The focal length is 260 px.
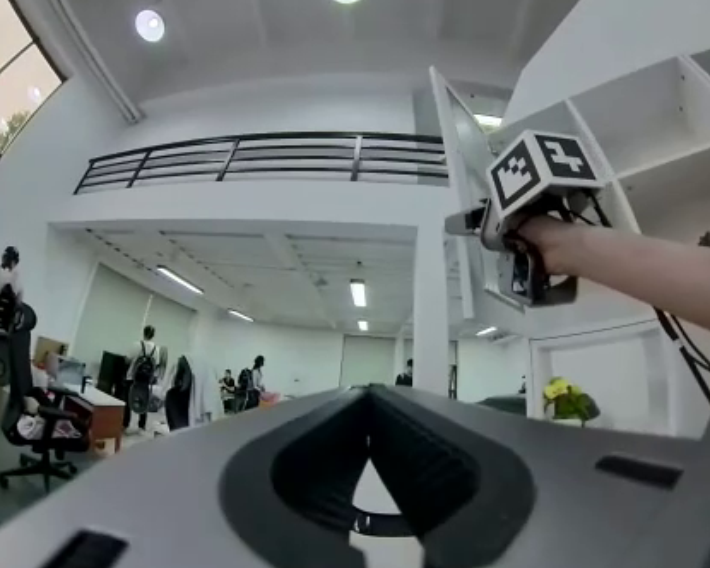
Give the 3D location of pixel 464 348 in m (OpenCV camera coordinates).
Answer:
(2.807, 1.694, 6.301)

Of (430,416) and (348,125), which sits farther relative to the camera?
(348,125)

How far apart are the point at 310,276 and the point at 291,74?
10.640 feet

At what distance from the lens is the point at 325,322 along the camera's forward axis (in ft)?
20.06

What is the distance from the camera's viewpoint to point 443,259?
205.4 cm

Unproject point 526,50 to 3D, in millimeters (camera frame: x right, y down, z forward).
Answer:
(2795, -3789, 2741)

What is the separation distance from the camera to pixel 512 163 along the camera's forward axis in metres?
0.20

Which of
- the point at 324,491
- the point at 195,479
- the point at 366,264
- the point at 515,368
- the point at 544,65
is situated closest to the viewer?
the point at 195,479

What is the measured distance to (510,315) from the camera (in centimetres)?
42.5

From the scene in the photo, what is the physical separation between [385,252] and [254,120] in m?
2.66

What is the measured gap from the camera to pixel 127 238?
130.11 inches

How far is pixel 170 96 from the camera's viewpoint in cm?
337.7

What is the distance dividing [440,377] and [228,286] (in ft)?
14.46

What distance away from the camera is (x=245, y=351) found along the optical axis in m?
6.38

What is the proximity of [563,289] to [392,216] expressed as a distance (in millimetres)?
2062

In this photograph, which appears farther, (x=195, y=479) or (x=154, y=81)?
(x=154, y=81)

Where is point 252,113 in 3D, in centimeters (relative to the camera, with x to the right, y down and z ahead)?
(-154.1, -247.7, 320.6)

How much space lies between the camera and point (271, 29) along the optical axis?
291.5cm

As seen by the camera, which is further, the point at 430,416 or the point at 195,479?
the point at 430,416

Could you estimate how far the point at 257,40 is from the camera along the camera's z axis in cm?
304.2

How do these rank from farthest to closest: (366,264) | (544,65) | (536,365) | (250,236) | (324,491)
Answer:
(366,264) → (250,236) → (544,65) → (536,365) → (324,491)

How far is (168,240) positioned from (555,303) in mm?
4233

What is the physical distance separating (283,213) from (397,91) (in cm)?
280.1
